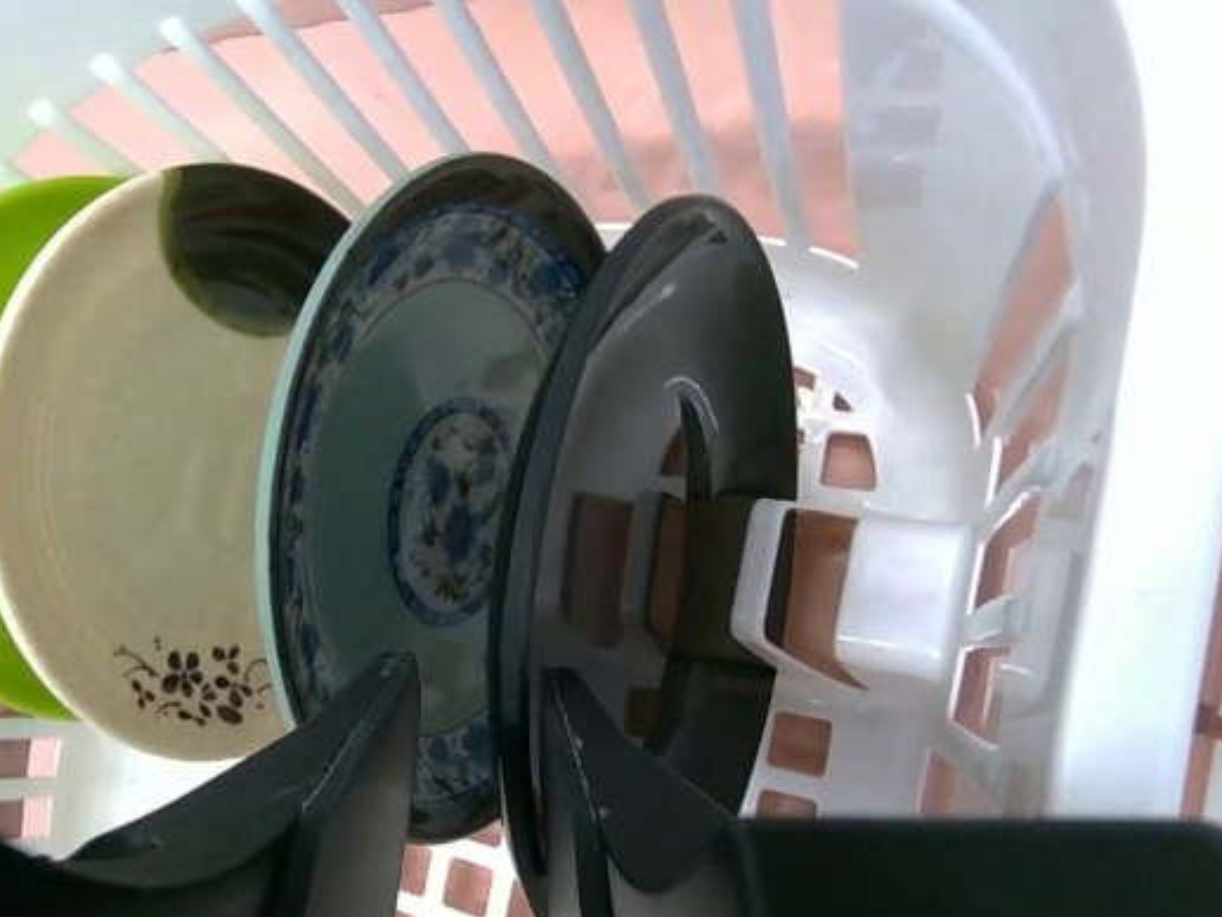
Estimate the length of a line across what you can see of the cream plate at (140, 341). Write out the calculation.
Physical span ~ 13.0 cm
Edge pixels: (110, 732), (177, 169)
Span in pixels = sqrt((177 - 110)**2 + (732 - 169)**2) = 567 px
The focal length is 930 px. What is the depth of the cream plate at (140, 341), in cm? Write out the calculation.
Distance = focal length * physical span / span in pixels = 930 * 13.0 / 567 = 21.3 cm
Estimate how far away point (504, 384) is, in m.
0.222
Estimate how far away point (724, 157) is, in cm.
22.3
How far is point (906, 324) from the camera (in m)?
0.235
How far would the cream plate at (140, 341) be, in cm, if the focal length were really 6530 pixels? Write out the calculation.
Distance = focal length * physical span / span in pixels = 6530 * 13.0 / 567 = 149.7 cm
